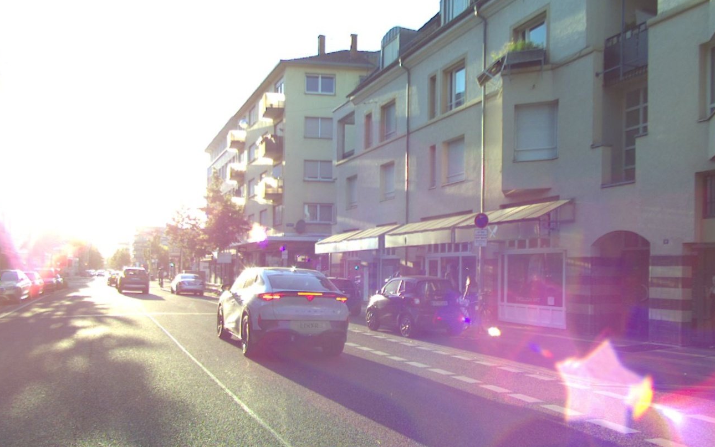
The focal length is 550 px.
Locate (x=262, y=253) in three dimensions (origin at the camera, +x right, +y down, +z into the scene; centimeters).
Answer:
(-776, 237, 4461)

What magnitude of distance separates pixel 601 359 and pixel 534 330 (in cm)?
498

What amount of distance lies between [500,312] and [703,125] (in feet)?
26.6

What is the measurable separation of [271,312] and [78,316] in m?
12.4

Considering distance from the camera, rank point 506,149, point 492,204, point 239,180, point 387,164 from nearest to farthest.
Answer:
point 506,149 → point 492,204 → point 387,164 → point 239,180

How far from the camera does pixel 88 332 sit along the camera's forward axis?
13384 mm

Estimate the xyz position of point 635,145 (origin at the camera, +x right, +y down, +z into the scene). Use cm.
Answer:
(762, -206, 1577)

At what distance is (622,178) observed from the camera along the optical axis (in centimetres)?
1587

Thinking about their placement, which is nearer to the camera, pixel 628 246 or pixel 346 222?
pixel 628 246

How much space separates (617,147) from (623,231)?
9.04 ft

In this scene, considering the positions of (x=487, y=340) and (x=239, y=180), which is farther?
(x=239, y=180)

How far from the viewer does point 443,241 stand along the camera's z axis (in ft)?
61.6

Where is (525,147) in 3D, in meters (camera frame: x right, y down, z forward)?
(4.99, -2.16, 16.89)

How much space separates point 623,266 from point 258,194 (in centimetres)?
3447

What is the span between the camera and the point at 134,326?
48.9 ft

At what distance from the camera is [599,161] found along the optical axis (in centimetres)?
1489

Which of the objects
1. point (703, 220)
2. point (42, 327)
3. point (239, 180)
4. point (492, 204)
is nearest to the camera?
point (703, 220)

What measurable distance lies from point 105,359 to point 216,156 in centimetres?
5743

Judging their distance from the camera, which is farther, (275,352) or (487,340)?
(487,340)

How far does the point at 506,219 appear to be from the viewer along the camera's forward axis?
16.2 metres

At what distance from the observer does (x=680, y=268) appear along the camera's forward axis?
12.7 meters

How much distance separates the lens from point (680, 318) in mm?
12601

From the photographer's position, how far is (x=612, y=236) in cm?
1467
